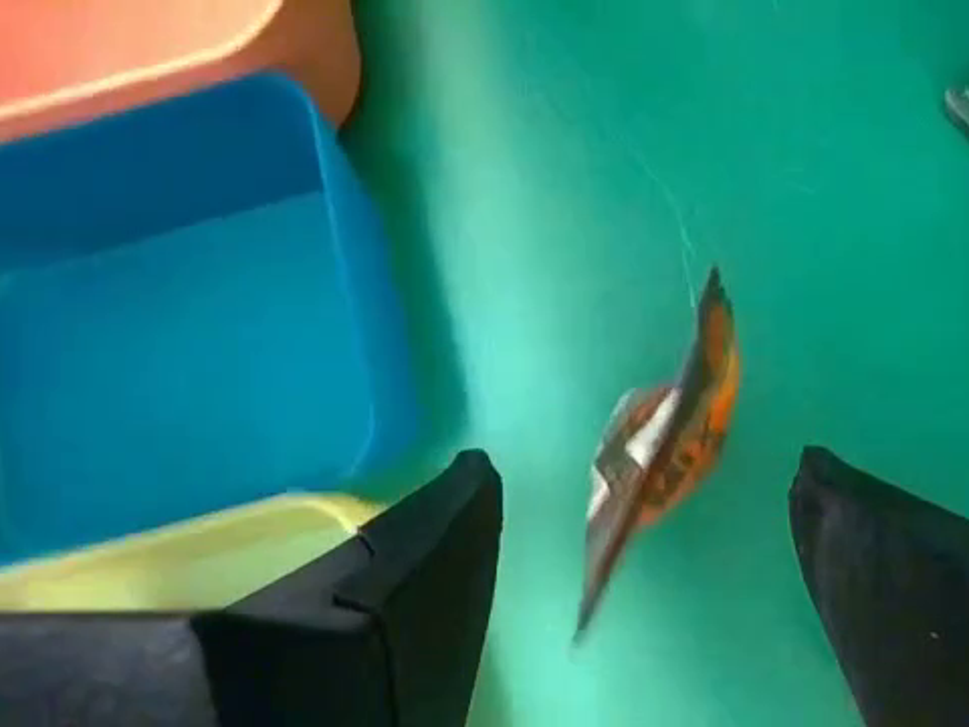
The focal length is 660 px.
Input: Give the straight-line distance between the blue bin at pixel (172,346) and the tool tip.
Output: The gap is 226 mm.
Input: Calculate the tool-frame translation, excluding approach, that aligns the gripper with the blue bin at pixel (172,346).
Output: It's 172 mm to the left and 23 mm down.
